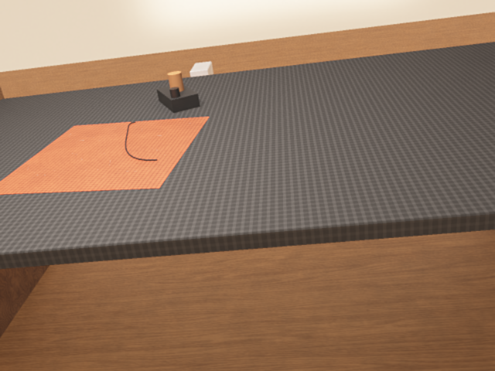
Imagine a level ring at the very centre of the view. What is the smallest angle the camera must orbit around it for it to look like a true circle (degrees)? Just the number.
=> 64
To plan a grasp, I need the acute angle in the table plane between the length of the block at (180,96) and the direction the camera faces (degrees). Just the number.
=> 21
